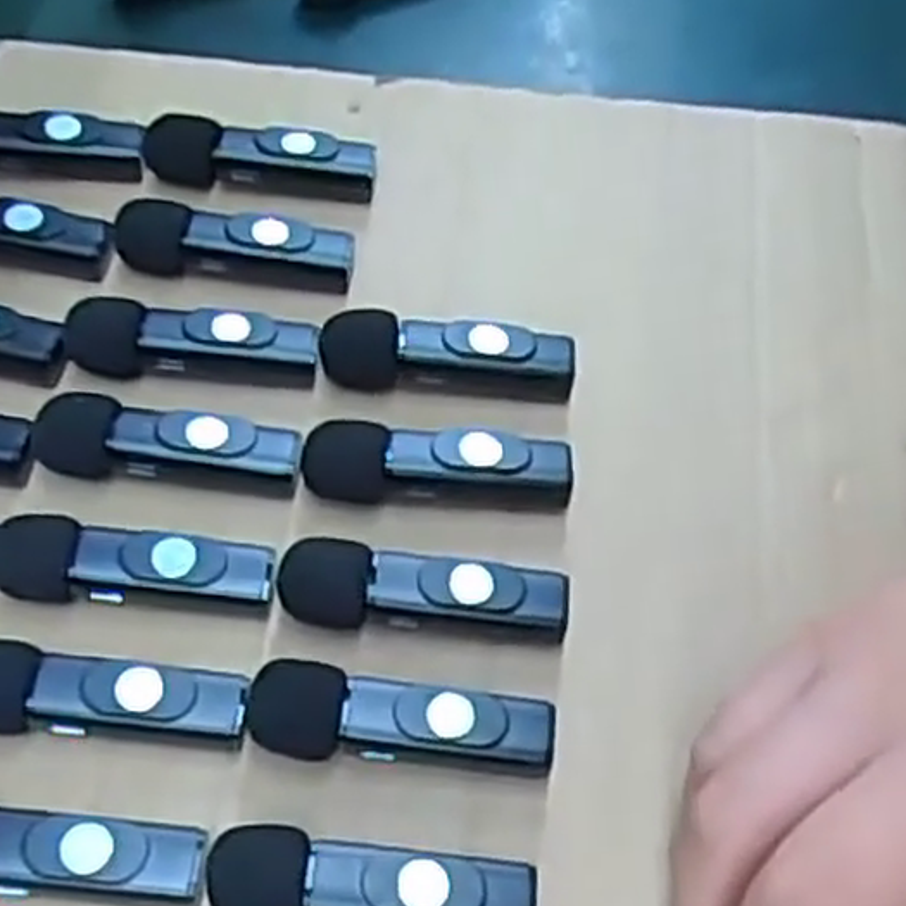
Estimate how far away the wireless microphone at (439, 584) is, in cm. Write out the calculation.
Edges: (275, 581), (567, 606)
Real span parallel to the image plane ≈ 6.7 cm
Span in the image = √((567 − 275)² + (606 − 581)²) = 293 px
Focal length ≈ 1270 px
Depth = focal length × real span ÷ span in the image = 1270 × 6.7 ÷ 293 = 29.0 cm
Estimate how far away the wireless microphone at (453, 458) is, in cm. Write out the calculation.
Edges: (301, 460), (571, 465)
Real span parallel to the image plane ≈ 6.5 cm
Span in the image = √((571 − 301)² + (465 − 460)²) = 270 px
Depth = focal length × real span ÷ span in the image = 1270 × 6.5 ÷ 270 = 30.6 cm
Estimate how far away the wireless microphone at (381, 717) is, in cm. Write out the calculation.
Edges: (245, 707), (554, 725)
Real span parallel to the image plane ≈ 6.6 cm
Span in the image = √((554 − 245)² + (725 − 707)²) = 310 px
Depth = focal length × real span ÷ span in the image = 1270 × 6.6 ÷ 310 = 27.0 cm
